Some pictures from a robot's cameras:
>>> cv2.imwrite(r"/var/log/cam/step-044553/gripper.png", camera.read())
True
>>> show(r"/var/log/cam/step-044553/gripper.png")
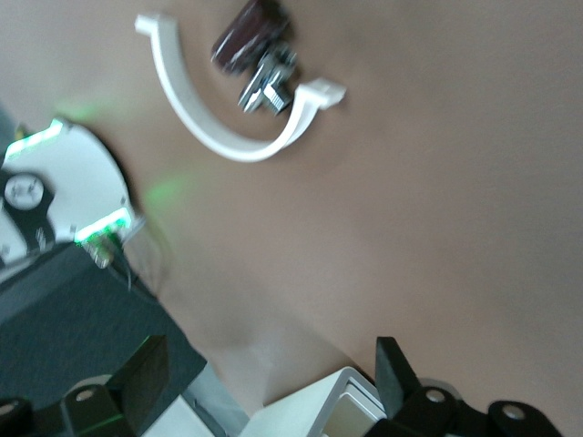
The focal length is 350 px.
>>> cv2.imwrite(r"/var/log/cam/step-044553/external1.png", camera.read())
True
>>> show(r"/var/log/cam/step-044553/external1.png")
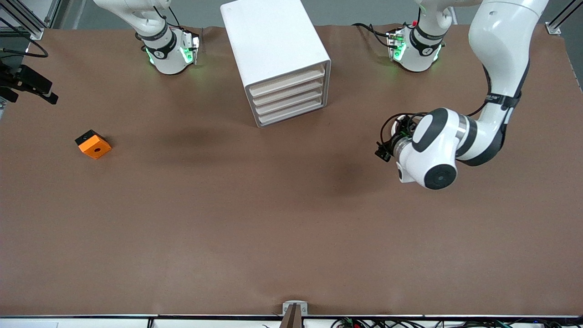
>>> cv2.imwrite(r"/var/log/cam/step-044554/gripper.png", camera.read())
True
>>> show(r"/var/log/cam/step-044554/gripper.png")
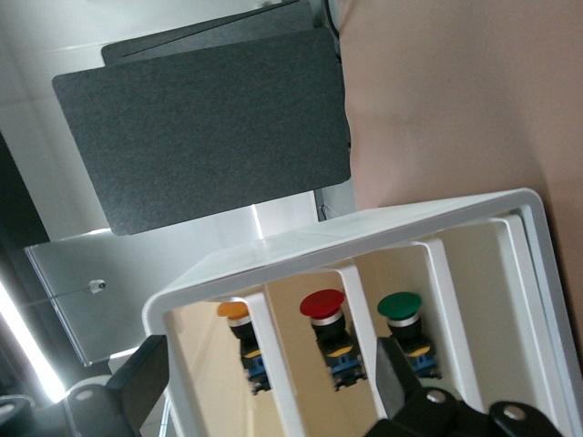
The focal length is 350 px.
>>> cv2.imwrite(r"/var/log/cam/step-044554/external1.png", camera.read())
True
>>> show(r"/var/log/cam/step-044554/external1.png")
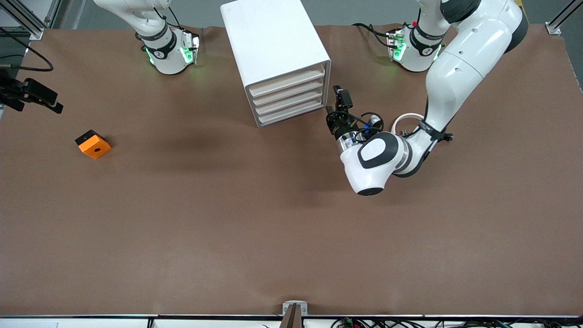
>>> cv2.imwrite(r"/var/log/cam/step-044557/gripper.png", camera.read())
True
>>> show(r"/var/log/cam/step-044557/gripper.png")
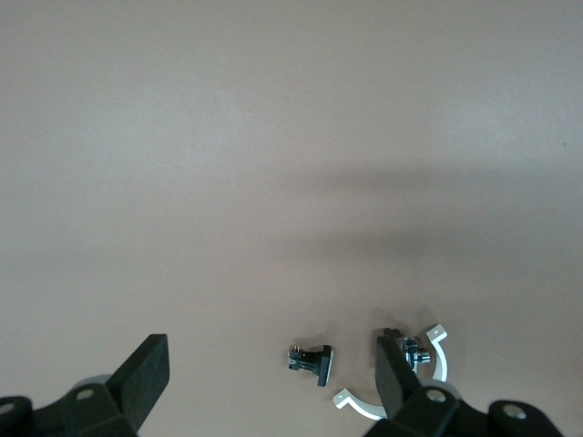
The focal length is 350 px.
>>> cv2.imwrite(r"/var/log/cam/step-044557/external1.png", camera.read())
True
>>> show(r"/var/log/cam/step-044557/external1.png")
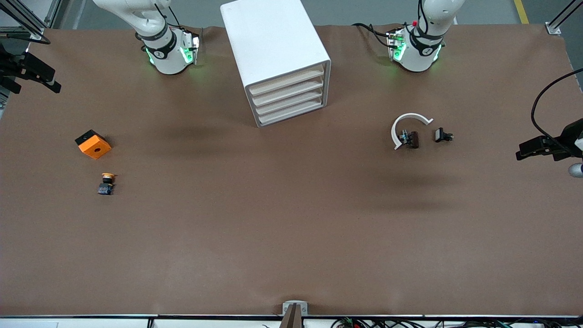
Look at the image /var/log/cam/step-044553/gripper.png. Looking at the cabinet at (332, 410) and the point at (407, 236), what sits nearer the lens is the point at (407, 236).
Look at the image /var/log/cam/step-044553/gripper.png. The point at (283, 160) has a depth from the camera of 32 centimetres.
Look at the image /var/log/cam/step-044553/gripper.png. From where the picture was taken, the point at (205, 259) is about 50 centimetres away.
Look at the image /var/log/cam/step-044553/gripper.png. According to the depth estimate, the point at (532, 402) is 31 centimetres from the camera.
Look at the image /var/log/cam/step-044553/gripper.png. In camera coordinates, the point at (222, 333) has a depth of 61 centimetres.
